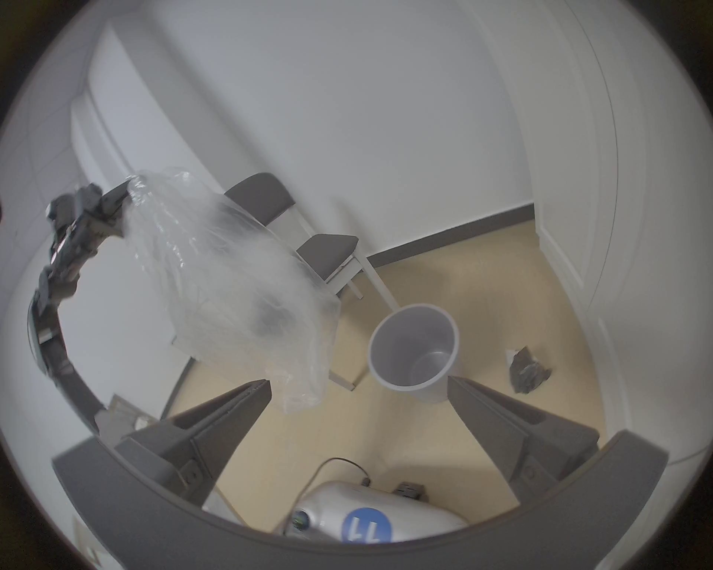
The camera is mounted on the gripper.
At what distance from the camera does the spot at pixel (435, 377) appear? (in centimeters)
34.1 cm.
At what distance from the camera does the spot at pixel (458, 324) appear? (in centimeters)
63.6 cm.
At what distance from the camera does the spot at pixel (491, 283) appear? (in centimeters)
65.4 cm.
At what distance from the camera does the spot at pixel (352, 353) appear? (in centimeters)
82.6 cm.
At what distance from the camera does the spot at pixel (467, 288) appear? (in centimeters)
70.9 cm.
